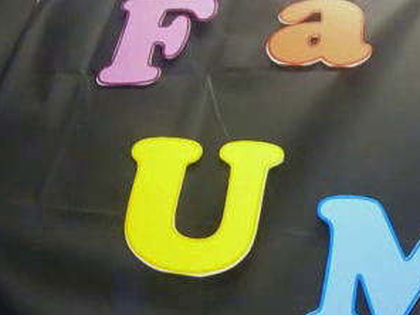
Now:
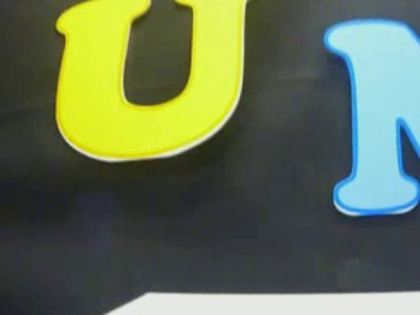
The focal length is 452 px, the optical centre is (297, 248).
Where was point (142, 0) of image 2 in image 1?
[196, 149]
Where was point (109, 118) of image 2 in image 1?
[162, 239]
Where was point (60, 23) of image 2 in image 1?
[134, 150]
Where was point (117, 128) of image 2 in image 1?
[166, 248]
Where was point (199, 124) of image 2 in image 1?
[223, 258]
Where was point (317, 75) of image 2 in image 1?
[309, 233]
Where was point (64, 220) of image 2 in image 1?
[117, 301]
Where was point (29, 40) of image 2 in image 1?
[108, 155]
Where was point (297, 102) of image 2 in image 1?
[293, 249]
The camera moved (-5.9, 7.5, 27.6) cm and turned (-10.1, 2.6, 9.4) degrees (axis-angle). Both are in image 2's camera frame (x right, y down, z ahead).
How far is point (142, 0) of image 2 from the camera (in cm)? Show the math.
Same point in image 1: (196, 149)
Lens distortion: too large to triangulate
Estimated depth: about 55.5 cm
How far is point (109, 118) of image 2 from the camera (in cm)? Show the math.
Same point in image 1: (162, 239)
Lens distortion: too large to triangulate
Estimated depth: about 55.8 cm
